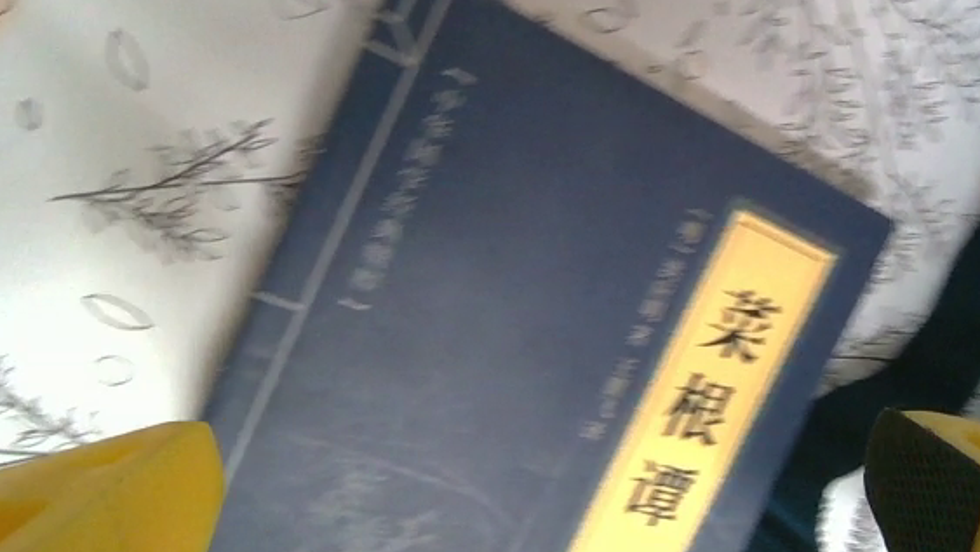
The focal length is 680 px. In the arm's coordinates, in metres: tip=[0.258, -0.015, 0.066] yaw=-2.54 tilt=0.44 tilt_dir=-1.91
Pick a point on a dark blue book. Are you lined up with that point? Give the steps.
Dark blue book: pixel (550, 307)
Going straight down, the gripper lands at: (467, 332)
Gap right in the image ≈ 0.018 m
Gap up in the image ≈ 0.003 m
Image right, in the arm's axes = (cos(yaw), sin(yaw)) = (cos(-2.54), sin(-2.54)) = (-0.824, -0.566)
Image up, in the arm's axes = (-sin(yaw), cos(yaw)) = (0.566, -0.824)
Move = gap right × image right + gap up × image up = 0.018 × (-0.824, -0.566) + 0.003 × (0.566, -0.824) = (-0.013, -0.013) m
Target = tip + move = (0.258, -0.015) + (-0.013, -0.013) = (0.245, -0.028) m
Distance to move = √((-0.013)² + (-0.013)²) = 0.018 m
Lined up (within 0.02 m)? 0.018 < 0.02, so yes
